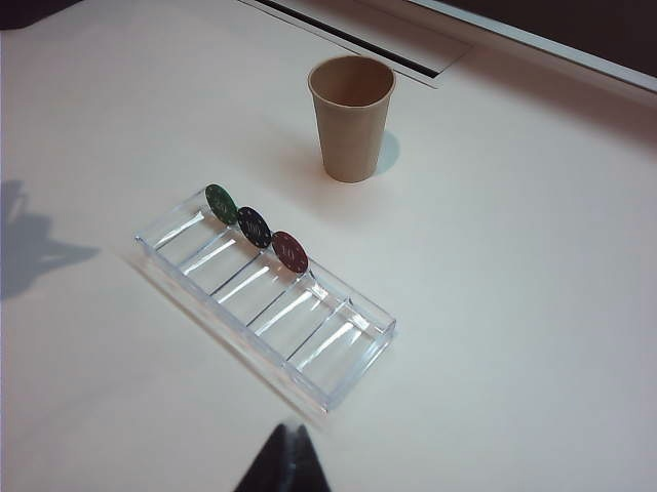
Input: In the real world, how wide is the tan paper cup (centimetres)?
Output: Approximately 6.0 centimeters
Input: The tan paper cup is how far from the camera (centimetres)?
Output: Approximately 37.4 centimeters
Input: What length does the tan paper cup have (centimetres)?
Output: Approximately 11.0 centimeters
